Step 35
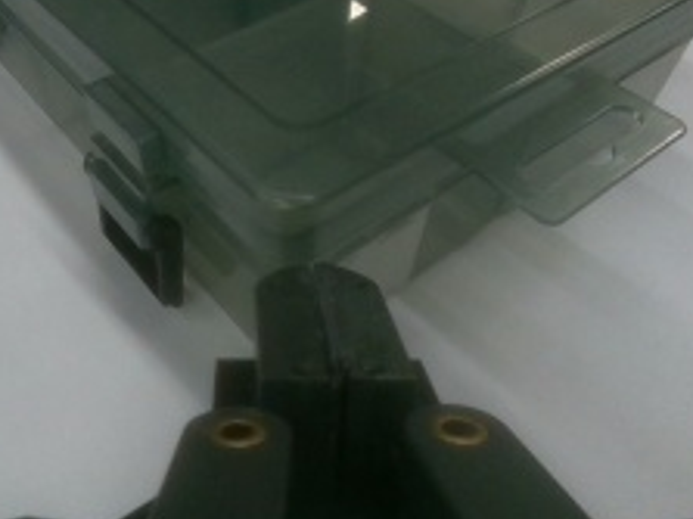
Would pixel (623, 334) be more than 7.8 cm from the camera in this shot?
Yes.
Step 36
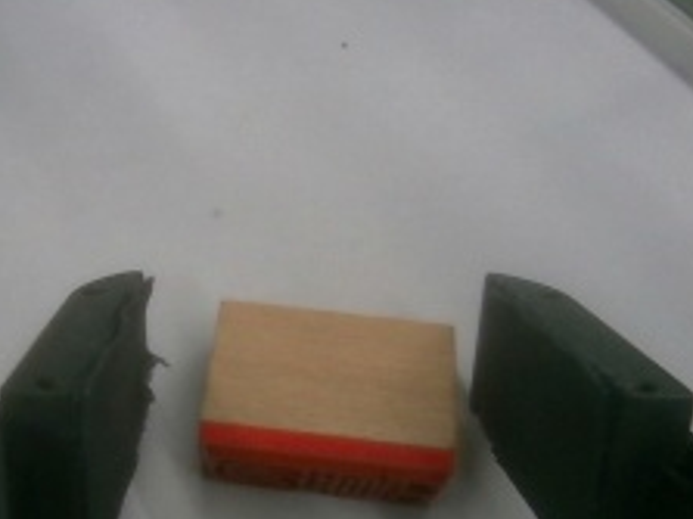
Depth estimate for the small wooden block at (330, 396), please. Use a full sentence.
The small wooden block at (330, 396) sits 8.5 cm from the camera.
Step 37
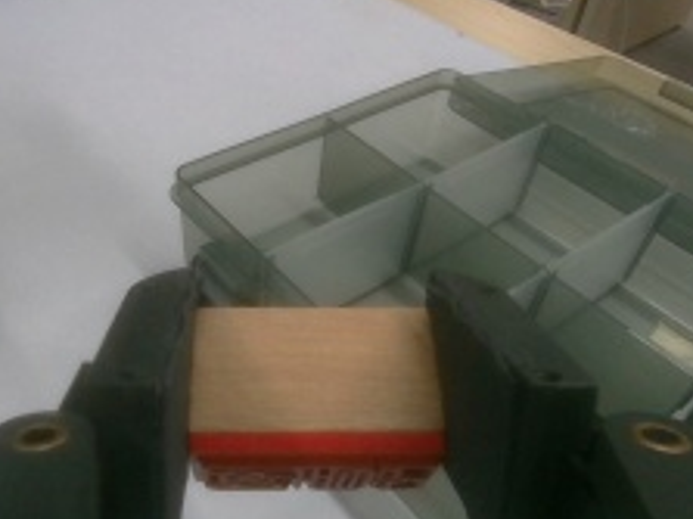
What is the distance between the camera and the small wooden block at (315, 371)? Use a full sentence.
The z-distance from the camera to the small wooden block at (315, 371) is 8.8 cm.
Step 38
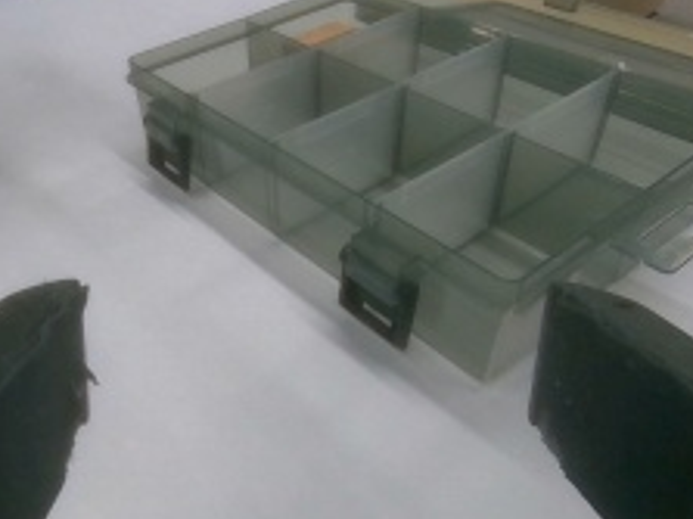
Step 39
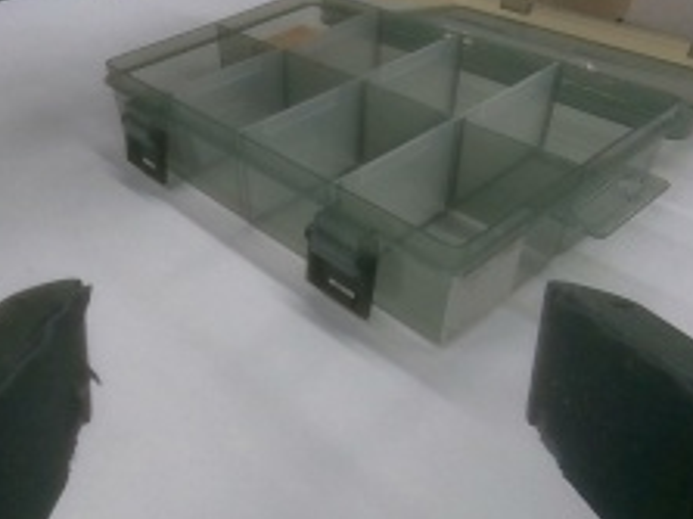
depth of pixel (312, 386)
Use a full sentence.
The estimated depth of pixel (312, 386) from the camera is 21.0 cm.
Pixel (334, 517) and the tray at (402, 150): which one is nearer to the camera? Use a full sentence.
Of pixel (334, 517) and the tray at (402, 150), the camera is closer to pixel (334, 517).
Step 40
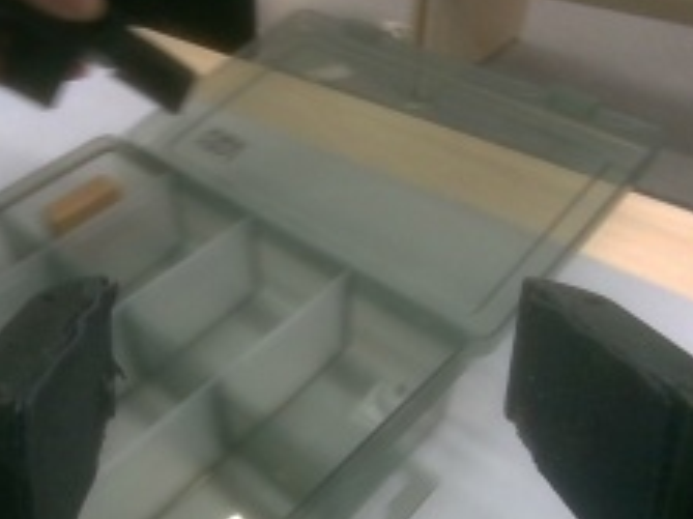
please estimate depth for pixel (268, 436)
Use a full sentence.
Relative to the camera, pixel (268, 436) sits at a depth of 23.0 cm.
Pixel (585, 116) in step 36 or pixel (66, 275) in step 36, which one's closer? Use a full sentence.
Comparing pixel (66, 275) in step 36 and pixel (585, 116) in step 36, the smaller distance from the camera belongs to pixel (66, 275) in step 36.
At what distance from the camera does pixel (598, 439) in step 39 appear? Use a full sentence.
Looking through the camera, pixel (598, 439) in step 39 is about 8.9 cm away.
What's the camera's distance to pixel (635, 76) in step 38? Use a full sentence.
Pixel (635, 76) in step 38 is at a depth of 26.2 cm.
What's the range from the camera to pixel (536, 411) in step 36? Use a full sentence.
The distance from the camera to pixel (536, 411) in step 36 comes out to 8.1 cm.
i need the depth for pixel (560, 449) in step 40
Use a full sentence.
Measured from the camera, pixel (560, 449) in step 40 is 9.4 cm away.
